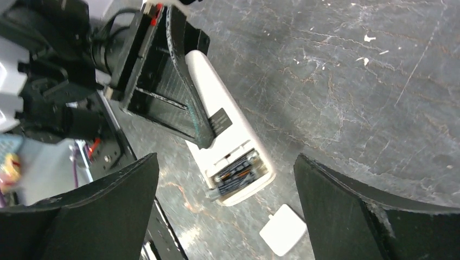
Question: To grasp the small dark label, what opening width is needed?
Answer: About 16 millimeters.

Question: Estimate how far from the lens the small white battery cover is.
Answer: I'd estimate 259 millimeters.

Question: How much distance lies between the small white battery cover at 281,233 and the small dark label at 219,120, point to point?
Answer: 157 millimeters

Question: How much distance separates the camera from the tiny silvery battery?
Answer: It's 179 millimeters away.

